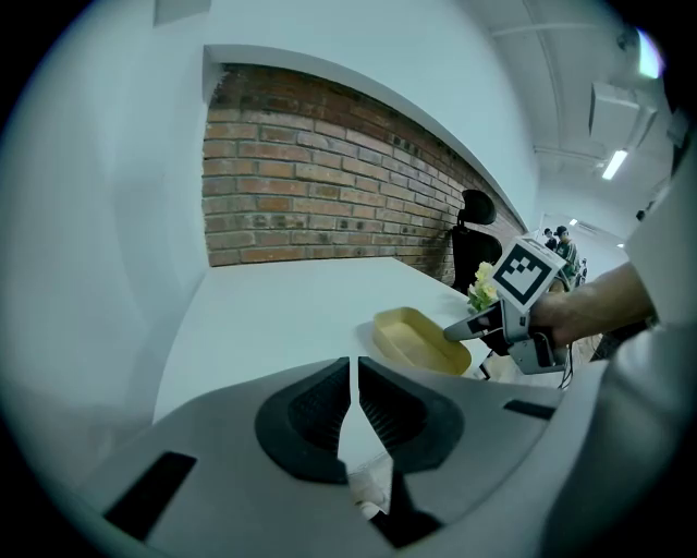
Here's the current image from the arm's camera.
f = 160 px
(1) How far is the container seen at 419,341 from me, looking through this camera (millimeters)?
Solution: The container seen at 419,341 sits about 305 millimeters away.
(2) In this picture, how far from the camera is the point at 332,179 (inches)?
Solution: 22.1 inches or so.
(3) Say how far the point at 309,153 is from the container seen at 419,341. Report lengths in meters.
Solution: That's roughly 0.655 meters.
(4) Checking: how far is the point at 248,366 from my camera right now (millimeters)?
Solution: The point at 248,366 sits about 207 millimeters away.
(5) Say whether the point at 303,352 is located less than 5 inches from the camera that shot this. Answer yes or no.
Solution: no
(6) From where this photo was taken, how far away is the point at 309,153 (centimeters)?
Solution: Approximately 48.2 centimeters.
